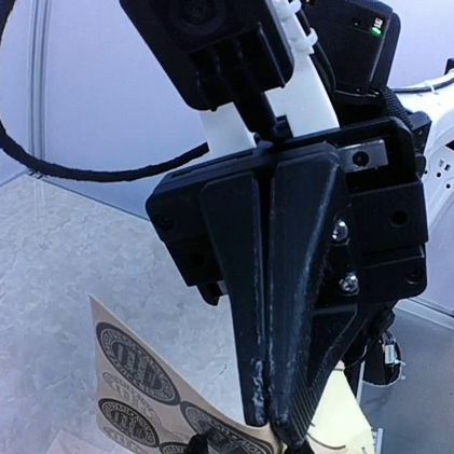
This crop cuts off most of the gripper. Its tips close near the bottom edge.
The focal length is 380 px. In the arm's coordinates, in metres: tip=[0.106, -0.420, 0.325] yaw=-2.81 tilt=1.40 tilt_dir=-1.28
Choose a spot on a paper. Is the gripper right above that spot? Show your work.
Paper: at (151, 412)
Where the gripper would land: (247, 448)
Gap right in the image ≈ -0.026 m
Gap up in the image ≈ 0.009 m
Image right, in the arm's axes = (cos(yaw), sin(yaw)) = (cos(-2.81), sin(-2.81)) = (-0.946, -0.326)
Image up, in the arm's axes = (-sin(yaw), cos(yaw)) = (0.326, -0.946)
Move = gap right × image right + gap up × image up = -0.026 × (-0.946, -0.326) + 0.009 × (0.326, -0.946) = (0.028, 0.000) m
Goal = tip + move = (0.106, -0.420) + (0.028, 0.000) = (0.134, -0.420) m
Length of the move = √(0.028² + 0.000²) = 0.028 m
Lined up (within 0.02 m)? 0.028 ≥ 0.02, so no
